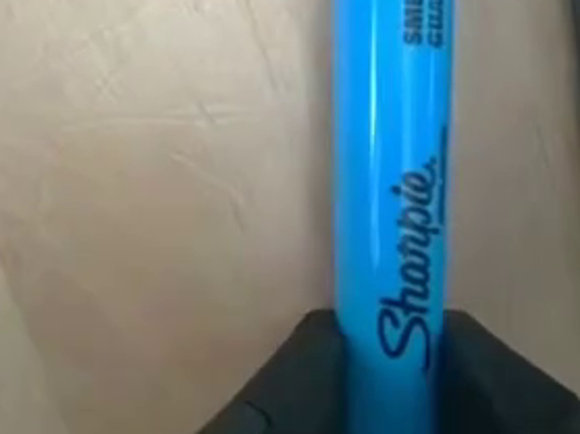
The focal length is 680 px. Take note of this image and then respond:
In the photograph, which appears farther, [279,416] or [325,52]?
[325,52]

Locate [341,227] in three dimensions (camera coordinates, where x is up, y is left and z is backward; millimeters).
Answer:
(-1, -7, -90)

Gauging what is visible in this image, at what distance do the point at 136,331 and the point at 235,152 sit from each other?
0.027 m

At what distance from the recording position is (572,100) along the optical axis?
0.327 ft

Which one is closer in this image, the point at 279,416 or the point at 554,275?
the point at 279,416

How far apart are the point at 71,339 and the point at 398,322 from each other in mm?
42

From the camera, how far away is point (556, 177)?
0.100 m

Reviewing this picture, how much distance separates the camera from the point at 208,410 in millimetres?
91

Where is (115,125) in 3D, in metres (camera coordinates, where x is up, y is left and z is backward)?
(0.011, 0.022, -0.086)

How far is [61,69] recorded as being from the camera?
0.278 feet

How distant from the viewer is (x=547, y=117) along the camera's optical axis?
9.9 cm

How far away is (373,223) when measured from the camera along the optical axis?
0.088 metres

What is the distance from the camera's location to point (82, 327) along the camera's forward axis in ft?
0.285

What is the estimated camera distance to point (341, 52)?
0.089 metres

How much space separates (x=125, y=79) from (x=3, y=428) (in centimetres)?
4.7

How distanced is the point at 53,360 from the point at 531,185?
2.79 inches

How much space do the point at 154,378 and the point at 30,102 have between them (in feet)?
0.125

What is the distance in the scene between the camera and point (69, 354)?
0.285 feet

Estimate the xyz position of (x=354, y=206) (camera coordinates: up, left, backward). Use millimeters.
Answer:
(1, -9, -89)

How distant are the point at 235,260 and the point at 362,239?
0.056 feet
